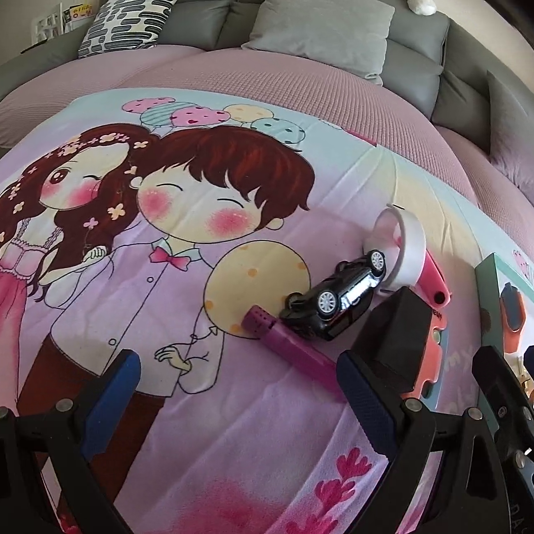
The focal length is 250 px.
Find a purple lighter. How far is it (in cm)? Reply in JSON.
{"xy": [263, 325], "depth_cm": 12.0}
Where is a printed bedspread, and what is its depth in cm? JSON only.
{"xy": [145, 215], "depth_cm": 16.1}
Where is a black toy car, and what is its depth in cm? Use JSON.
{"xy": [330, 307], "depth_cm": 11.3}
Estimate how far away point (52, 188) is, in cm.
16.4
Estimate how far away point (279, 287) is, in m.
0.15
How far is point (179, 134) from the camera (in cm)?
20.1
